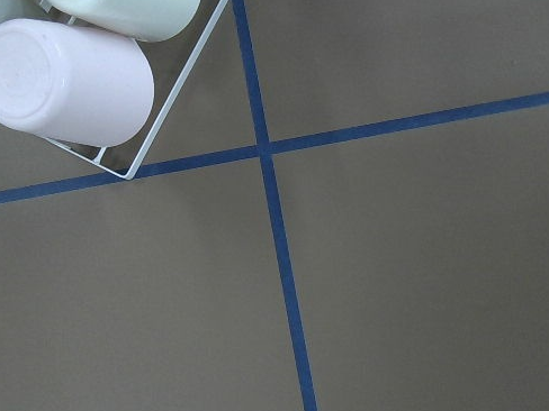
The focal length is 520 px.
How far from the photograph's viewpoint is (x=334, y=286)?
16.33 inches

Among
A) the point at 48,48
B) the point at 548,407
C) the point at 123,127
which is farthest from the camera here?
the point at 548,407

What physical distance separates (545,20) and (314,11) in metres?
0.184

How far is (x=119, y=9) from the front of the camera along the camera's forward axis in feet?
0.949

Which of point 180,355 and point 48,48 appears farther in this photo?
point 180,355

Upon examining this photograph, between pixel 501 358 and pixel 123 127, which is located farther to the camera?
pixel 501 358

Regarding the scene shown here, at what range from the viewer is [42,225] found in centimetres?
42.5

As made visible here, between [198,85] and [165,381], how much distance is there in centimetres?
24.0

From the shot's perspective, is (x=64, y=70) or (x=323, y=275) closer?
(x=64, y=70)

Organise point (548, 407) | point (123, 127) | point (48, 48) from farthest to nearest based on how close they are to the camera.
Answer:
point (548, 407)
point (123, 127)
point (48, 48)

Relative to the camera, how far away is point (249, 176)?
1.387ft

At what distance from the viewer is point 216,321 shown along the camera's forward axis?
416 millimetres

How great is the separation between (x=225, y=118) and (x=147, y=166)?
75mm

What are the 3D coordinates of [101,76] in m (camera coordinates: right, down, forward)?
(-0.096, -0.072, 0.289)

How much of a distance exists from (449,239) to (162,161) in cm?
23.7

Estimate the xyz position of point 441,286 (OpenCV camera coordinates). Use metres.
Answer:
(0.130, 0.064, 0.412)

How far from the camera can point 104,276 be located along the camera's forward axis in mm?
421

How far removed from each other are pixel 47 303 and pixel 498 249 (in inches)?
14.26

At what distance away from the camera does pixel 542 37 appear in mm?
423

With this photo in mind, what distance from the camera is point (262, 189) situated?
42.2 centimetres

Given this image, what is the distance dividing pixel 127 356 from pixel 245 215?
0.485ft

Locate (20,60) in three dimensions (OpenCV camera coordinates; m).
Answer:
(-0.130, -0.075, 0.264)

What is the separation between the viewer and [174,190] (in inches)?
16.68
